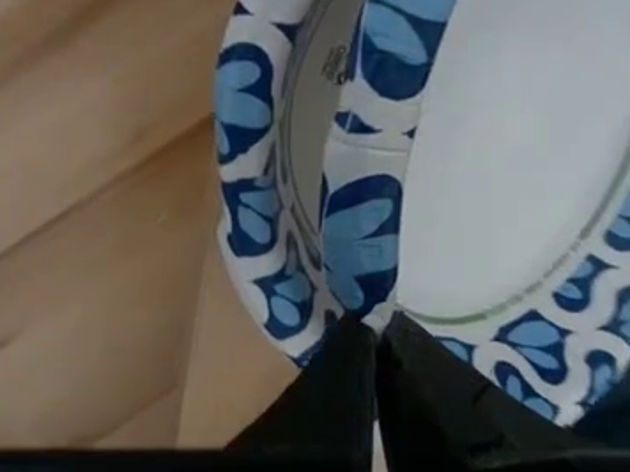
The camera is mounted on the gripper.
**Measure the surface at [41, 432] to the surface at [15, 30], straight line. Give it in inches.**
around 9.3 inches

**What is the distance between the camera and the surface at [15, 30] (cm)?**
around 26.7 centimeters

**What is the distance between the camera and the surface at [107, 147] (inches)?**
around 12.0 inches

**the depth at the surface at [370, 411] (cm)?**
around 7.1 centimeters

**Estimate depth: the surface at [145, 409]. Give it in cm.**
around 37.9 centimeters

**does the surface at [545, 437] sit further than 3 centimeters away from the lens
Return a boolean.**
true

